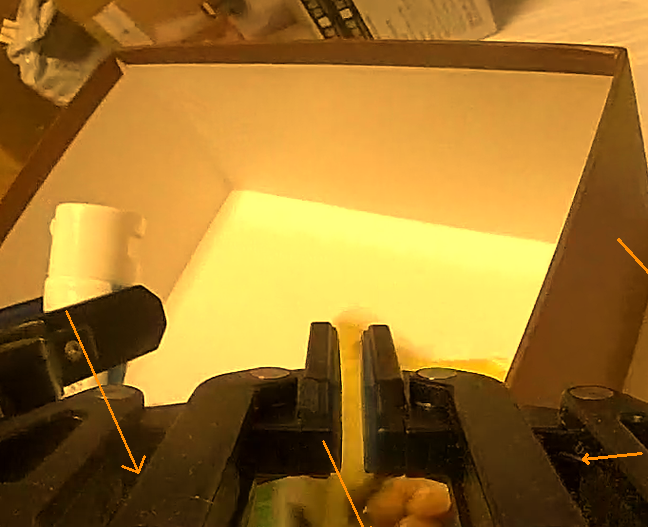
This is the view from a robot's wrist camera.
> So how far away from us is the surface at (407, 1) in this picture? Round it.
Roughly 36 cm
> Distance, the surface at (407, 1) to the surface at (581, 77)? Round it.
Roughly 18 cm
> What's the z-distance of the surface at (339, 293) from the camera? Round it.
Roughly 33 cm
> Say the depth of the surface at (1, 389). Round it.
Roughly 12 cm
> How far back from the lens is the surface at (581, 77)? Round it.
Roughly 20 cm
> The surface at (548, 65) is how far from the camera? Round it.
Roughly 20 cm
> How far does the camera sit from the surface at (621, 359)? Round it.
Roughly 24 cm
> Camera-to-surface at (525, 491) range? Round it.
Roughly 7 cm
